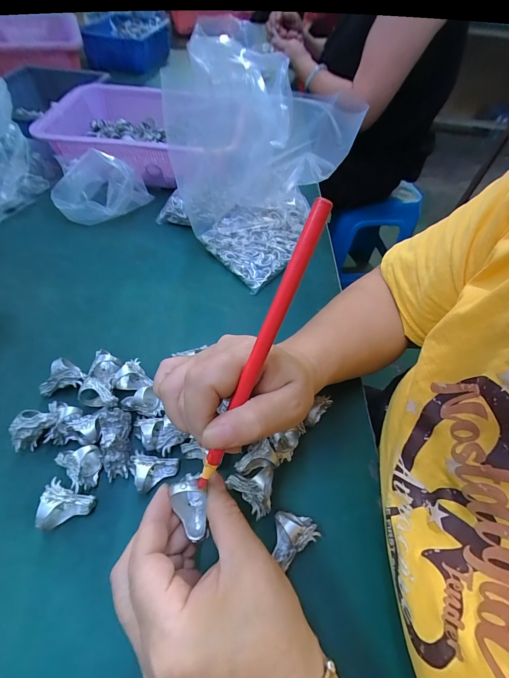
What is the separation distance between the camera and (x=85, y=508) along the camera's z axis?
23.3cm

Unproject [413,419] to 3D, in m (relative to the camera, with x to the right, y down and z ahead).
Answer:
(0.115, 0.059, 0.219)

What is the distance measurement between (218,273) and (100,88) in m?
0.423

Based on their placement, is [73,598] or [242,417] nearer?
[242,417]

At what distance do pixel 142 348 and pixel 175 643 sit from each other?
0.254m

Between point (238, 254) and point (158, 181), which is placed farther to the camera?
point (158, 181)

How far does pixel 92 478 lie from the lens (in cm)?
24.8

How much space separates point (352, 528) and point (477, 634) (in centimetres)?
10.9

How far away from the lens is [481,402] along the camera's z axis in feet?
0.571

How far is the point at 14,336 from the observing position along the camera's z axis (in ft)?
1.103

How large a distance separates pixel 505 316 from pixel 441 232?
0.112 meters

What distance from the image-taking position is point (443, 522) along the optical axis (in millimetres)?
182

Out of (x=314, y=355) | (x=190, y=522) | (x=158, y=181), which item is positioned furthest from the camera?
(x=158, y=181)

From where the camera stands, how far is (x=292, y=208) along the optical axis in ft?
1.416

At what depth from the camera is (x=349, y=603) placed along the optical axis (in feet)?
0.714

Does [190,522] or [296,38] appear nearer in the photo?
[190,522]

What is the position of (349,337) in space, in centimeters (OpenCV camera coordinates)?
(8.3, -0.2, 26.4)

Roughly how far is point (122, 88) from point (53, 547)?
0.662 meters

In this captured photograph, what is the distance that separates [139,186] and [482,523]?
0.553m

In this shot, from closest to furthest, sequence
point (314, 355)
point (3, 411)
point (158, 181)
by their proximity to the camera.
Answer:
point (314, 355) → point (3, 411) → point (158, 181)

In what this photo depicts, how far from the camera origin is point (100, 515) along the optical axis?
0.237 m

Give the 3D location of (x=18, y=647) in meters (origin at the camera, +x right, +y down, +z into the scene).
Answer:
(-0.150, 0.196, 0.192)

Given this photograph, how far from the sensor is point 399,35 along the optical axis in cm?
54.7
